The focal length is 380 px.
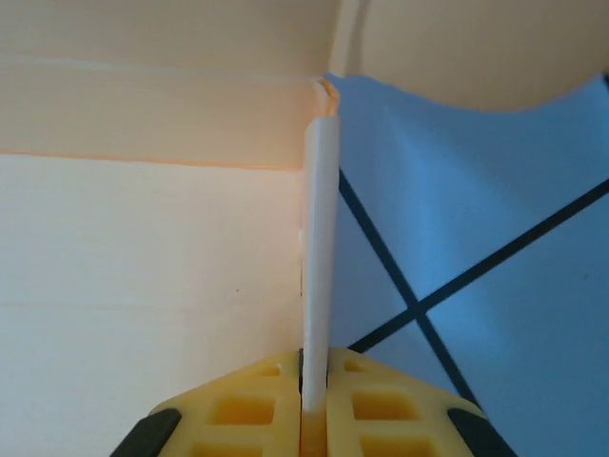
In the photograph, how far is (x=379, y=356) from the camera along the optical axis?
11.0 centimetres

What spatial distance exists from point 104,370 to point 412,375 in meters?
0.09

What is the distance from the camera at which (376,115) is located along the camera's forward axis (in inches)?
4.63

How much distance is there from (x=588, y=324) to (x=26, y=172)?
0.18 metres

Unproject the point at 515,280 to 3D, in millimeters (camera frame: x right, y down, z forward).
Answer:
(66, 15, 117)

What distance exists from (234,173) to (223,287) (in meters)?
0.03

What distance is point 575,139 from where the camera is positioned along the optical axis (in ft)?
0.41

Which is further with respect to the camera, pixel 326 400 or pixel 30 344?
pixel 30 344

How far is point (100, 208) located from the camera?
0.11m

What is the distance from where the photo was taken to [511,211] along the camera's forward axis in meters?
0.12

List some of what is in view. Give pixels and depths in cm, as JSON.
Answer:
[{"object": "thin paper wall", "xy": [319, 248], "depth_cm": 6.8}]

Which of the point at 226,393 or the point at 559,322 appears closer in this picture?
the point at 226,393

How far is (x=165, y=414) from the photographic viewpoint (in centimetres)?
6.2

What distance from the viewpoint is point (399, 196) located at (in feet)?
0.38

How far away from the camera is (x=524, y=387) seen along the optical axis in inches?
4.49

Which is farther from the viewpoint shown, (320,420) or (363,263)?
(363,263)

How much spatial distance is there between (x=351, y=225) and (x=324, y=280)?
4.7 centimetres

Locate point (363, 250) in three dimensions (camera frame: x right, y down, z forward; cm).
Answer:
(1.8, 0.6, 11.3)
